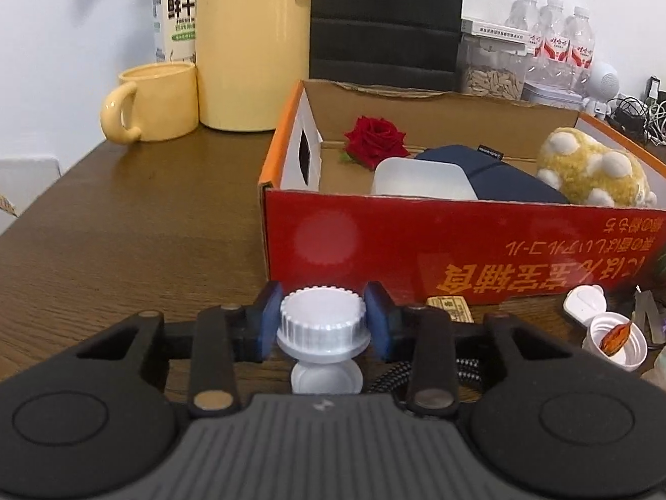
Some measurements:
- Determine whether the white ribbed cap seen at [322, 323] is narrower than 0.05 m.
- Yes
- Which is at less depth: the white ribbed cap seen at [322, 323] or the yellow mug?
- The white ribbed cap
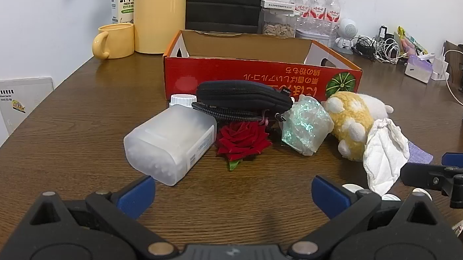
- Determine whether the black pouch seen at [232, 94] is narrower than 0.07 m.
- Yes
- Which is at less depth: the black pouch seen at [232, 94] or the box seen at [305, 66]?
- The black pouch
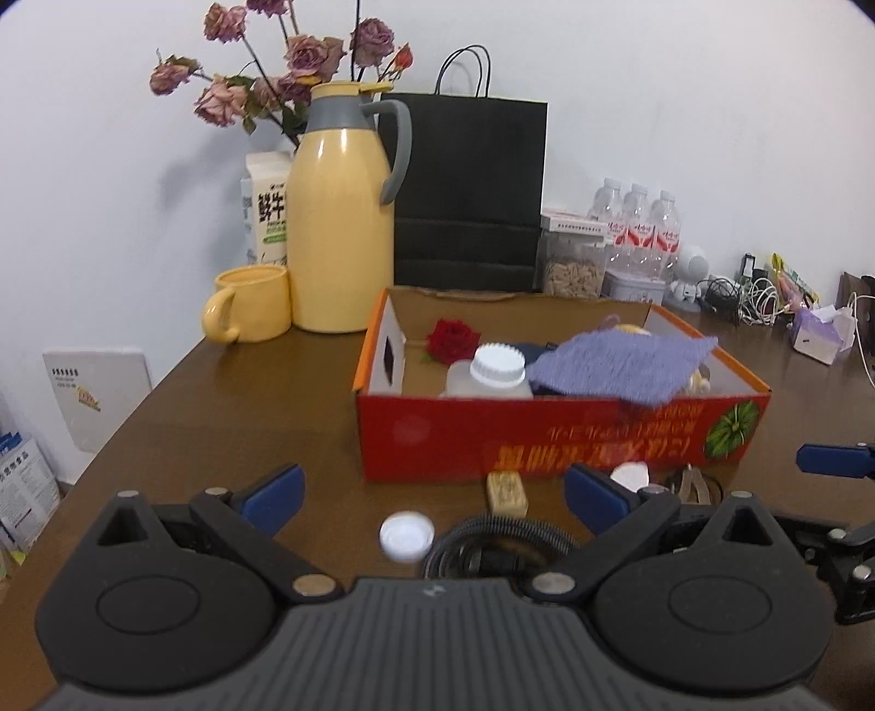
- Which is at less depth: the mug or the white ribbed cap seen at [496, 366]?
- The white ribbed cap
